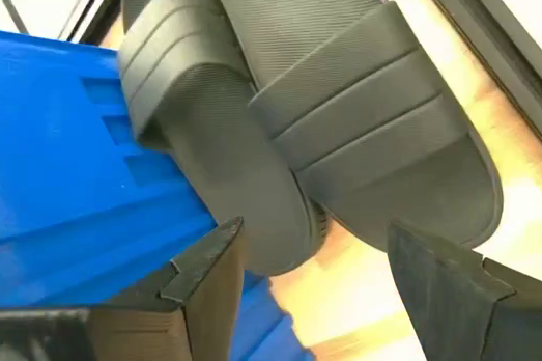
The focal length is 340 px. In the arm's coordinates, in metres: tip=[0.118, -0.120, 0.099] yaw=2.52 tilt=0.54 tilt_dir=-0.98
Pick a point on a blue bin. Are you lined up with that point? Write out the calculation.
Blue bin: at (84, 210)
Where the gripper would land: (385, 184)
Offset right in the picture ~ -0.137 m
Offset up in the picture ~ -0.015 m
Picture right, in the arm's axes = (cos(yaw), sin(yaw)) = (cos(2.52), sin(2.52)) = (-0.813, 0.582)
Picture up, in the arm's axes = (-sin(yaw), cos(yaw)) = (-0.582, -0.813)
Move = offset right * picture right + offset up * picture up = -0.137 * (-0.813, 0.582) + (-0.015) * (-0.582, -0.813) = (0.120, -0.068) m
Goal = tip + move = (0.118, -0.120) + (0.120, -0.068) = (0.238, -0.188) m
Distance to move = sqrt(0.120**2 + (-0.068)**2) = 0.138 m
Lined up (within 0.02 m)? 0.138 >= 0.02, so no
